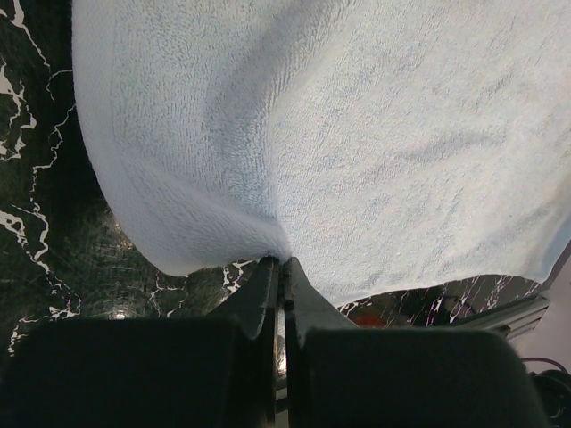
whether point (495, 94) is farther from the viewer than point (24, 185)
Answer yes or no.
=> yes
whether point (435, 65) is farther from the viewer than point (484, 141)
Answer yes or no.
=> no
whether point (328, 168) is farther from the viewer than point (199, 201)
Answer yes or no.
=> yes
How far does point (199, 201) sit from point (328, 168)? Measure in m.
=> Straight line: 0.087 m.
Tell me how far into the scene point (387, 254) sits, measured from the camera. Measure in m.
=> It's roughly 0.290 m from the lens.
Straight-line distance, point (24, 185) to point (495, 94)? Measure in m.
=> About 0.315 m apart.
